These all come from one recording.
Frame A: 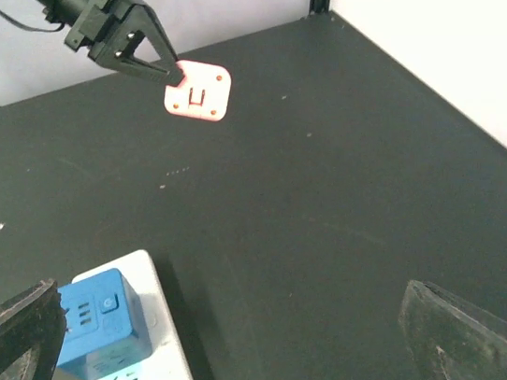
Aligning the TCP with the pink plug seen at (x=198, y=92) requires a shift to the left.
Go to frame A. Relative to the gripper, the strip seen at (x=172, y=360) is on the left.
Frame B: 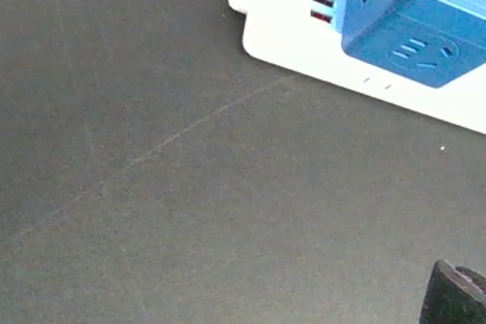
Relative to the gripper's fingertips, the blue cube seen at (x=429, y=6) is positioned 10.3 cm right, 1.2 cm up and 14.9 cm forward.
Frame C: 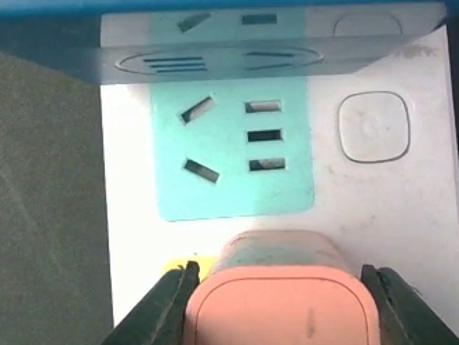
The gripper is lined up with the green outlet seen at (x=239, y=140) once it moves 0.9 cm left and 1.4 cm up.
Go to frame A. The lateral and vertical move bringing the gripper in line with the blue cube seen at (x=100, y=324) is 9.4 cm left and 14.4 cm down.
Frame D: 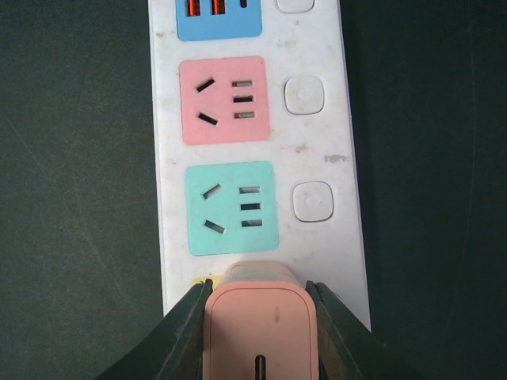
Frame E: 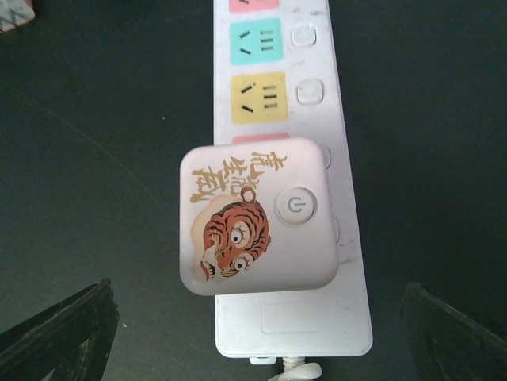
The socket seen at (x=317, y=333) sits 7.1 cm from the gripper's fingertips.
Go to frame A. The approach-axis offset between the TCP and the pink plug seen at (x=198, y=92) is 29.7 cm.
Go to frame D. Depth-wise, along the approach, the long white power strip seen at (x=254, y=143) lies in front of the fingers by 4.5 cm.
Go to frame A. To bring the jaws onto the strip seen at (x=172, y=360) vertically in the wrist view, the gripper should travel 19.8 cm down.
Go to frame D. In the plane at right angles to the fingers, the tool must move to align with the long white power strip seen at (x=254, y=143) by 0.2 cm left and 3.6 cm up.
